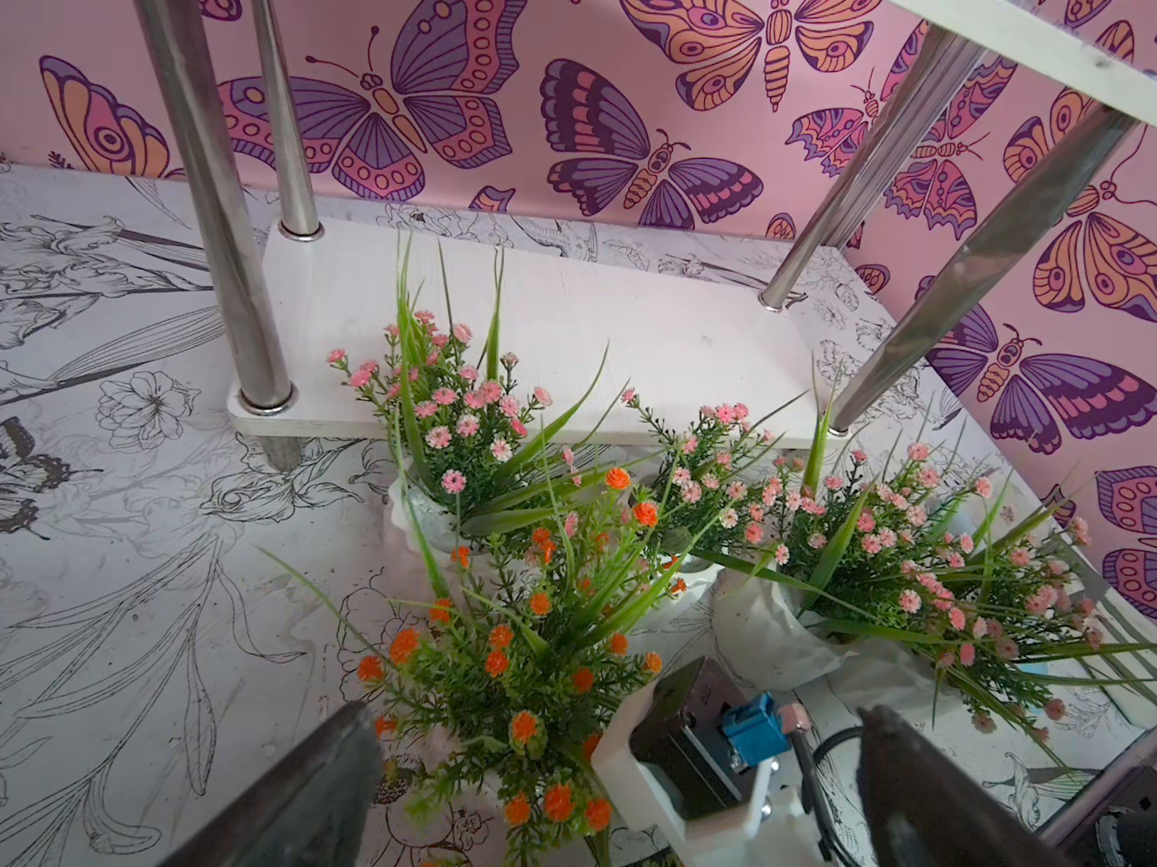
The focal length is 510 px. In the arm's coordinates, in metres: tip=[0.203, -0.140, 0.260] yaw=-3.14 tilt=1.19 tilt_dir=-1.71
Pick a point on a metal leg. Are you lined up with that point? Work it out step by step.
Metal leg: at (238, 262)
Where the gripper would land, going straight down: (507, 813)
Gap right in the picture ≈ -0.159 m
Gap up in the picture ≈ 0.190 m
Picture right, in the arm's axes = (cos(yaw), sin(yaw)) = (cos(-3.14), sin(-3.14)) = (-1.000, -0.002)
Picture up, in the arm's axes = (-sin(yaw), cos(yaw)) = (0.002, -1.000)
Move = gap right * picture right + gap up * picture up = -0.159 * (-1.000, -0.002) + 0.190 * (0.002, -1.000) = (0.159, -0.190) m
Target = tip + move = (0.203, -0.140) + (0.159, -0.190) = (0.362, -0.330) m
Length of the move = sqrt(0.159^2 + (-0.190)^2) = 0.248 m
Lined up (within 0.02 m)? 0.248 >= 0.02, so no
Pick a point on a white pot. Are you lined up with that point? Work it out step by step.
White pot: at (768, 647)
Where the gripper would land, going straight down: (507, 813)
Gap right in the picture ≈ 0.178 m
Gap up in the picture ≈ 0.101 m
Picture right, in the arm's axes = (cos(yaw), sin(yaw)) = (cos(-3.14), sin(-3.14)) = (-1.000, -0.002)
Picture up, in the arm's axes = (-sin(yaw), cos(yaw)) = (0.002, -1.000)
Move = gap right * picture right + gap up * picture up = 0.178 * (-1.000, -0.002) + 0.101 * (0.002, -1.000) = (-0.178, -0.101) m
Target = tip + move = (0.203, -0.140) + (-0.178, -0.101) = (0.025, -0.241) m
Length of the move = sqrt((-0.178)^2 + (-0.101)^2) = 0.205 m
Lined up (within 0.02 m)? 0.205 >= 0.02, so no
